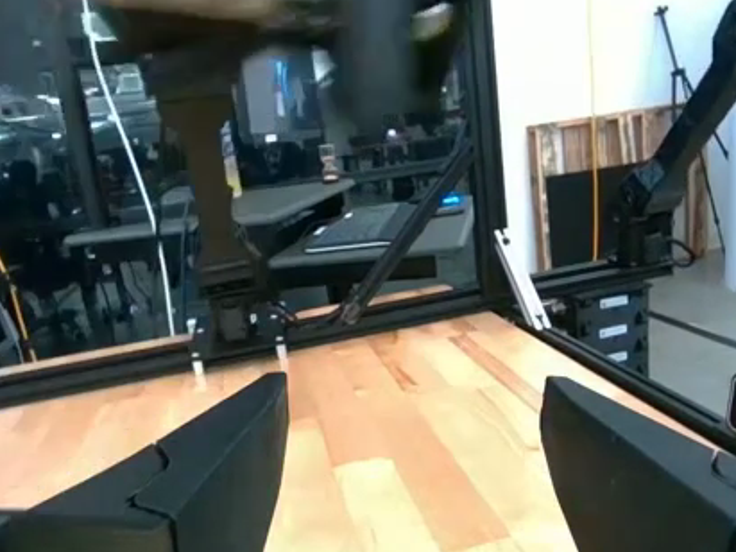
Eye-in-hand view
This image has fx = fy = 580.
Relative to the camera, the surface at 90,199 is deeper than the surface at 409,357 by 19.3 inches.
Out of the surface at 172,461 and the surface at 486,350, the one further from the camera is the surface at 486,350.
The 3D distance between the surface at 564,192 and the surface at 735,140 comes to 39.2 inches.
The distance from the surface at 90,199 to the surface at 172,461 is 49.8 inches.
The range from the camera to the surface at 564,192 is 130.7 inches.
The camera sees the surface at 735,140 at a depth of 130.1 inches.
As the crow flies, the surface at 556,210 to the surface at 409,357 is 113.1 inches.
